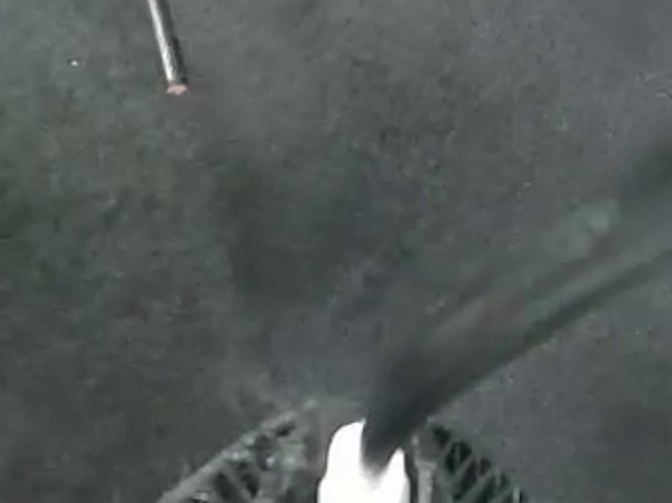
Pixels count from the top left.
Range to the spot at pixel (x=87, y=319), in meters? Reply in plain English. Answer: The distance from the camera to the spot at pixel (x=87, y=319) is 0.216 m.
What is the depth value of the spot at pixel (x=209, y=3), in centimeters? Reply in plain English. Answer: The spot at pixel (x=209, y=3) has a depth from the camera of 22.6 cm.
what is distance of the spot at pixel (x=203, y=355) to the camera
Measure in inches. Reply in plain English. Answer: The depth of the spot at pixel (x=203, y=355) is 8.4 in.
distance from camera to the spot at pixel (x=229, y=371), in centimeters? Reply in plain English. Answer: From the lens, the spot at pixel (x=229, y=371) is about 21.4 cm away.
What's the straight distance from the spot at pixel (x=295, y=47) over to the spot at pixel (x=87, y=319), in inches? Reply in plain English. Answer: The real-world distance between the spot at pixel (x=295, y=47) and the spot at pixel (x=87, y=319) is approximately 3.2 in.
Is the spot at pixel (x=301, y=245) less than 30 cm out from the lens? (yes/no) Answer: yes
